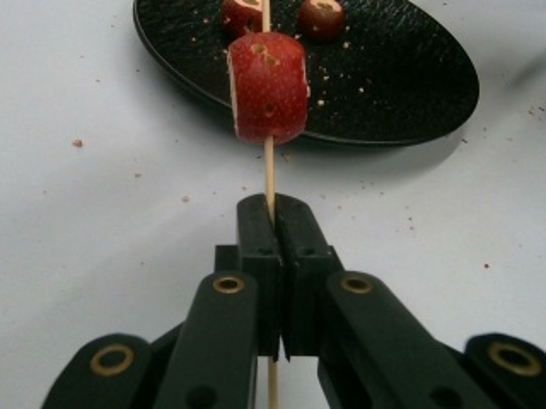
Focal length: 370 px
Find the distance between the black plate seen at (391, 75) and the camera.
23 cm
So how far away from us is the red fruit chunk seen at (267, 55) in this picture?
8 cm
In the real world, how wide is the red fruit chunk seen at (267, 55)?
2 cm
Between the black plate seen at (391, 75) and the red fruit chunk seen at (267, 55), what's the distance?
18 cm
